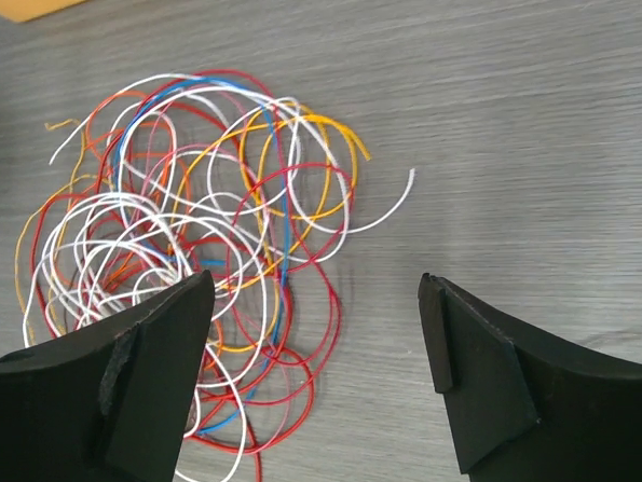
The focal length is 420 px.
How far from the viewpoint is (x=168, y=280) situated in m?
0.302

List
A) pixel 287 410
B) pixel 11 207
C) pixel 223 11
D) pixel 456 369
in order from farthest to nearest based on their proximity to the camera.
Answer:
pixel 11 207, pixel 223 11, pixel 287 410, pixel 456 369

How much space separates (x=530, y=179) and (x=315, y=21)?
0.171m

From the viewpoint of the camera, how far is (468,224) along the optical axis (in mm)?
246

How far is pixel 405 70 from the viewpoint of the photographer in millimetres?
259

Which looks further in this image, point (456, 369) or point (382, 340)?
point (382, 340)

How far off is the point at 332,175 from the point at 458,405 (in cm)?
18.2

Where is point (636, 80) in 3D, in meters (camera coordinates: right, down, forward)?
(0.166, -0.085, 0.218)

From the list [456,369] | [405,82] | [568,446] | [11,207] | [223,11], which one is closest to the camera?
[568,446]

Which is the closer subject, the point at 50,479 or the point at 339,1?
the point at 50,479

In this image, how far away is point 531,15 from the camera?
0.235 m

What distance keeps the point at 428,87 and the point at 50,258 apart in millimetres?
334

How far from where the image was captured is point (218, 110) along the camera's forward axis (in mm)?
300

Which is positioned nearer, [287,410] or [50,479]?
[50,479]

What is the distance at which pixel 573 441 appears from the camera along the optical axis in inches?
2.49

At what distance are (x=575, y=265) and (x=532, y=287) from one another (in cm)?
2.5

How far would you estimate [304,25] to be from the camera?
28.2 centimetres

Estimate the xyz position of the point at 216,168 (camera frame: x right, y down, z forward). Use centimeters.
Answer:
(-7.5, -5.2, 30.2)

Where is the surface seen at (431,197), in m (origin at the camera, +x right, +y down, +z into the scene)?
(0.066, -0.026, 0.254)

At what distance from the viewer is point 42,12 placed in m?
0.357

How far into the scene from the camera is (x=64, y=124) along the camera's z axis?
35.6 cm

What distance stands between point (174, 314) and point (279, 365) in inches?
7.18

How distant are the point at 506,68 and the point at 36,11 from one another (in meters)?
0.379
